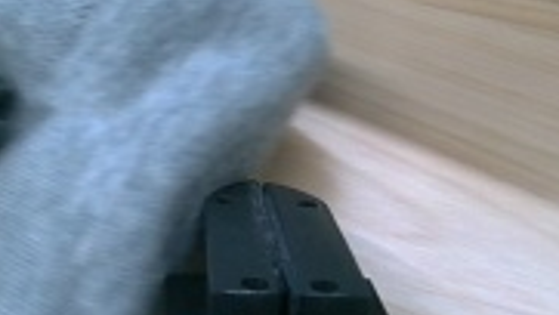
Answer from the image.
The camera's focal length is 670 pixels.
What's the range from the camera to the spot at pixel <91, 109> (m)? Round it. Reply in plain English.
0.09 metres from the camera.

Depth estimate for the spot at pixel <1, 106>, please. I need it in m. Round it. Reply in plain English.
Estimated at 0.10 metres.

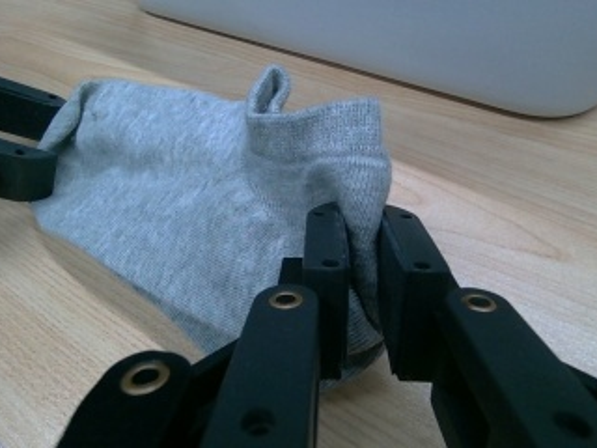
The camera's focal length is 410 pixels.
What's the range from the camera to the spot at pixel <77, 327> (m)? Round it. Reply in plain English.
0.14 metres from the camera.

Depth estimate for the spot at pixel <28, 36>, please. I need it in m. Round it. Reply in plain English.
Estimated at 0.29 metres.

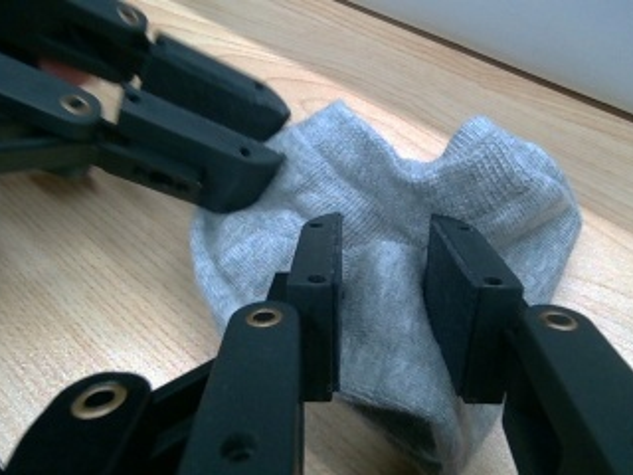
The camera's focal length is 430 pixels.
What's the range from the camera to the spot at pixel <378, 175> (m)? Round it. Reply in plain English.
0.09 metres from the camera.

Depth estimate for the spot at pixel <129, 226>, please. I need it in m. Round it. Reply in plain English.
Estimated at 0.14 metres.

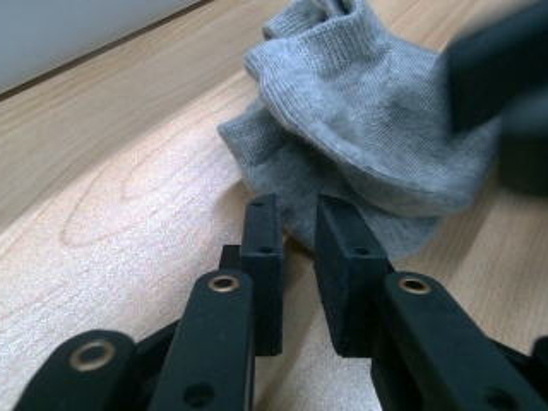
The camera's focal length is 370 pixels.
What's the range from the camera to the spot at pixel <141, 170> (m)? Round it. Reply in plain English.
0.12 metres from the camera.

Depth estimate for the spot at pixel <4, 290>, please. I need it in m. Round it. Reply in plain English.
Estimated at 0.09 metres.

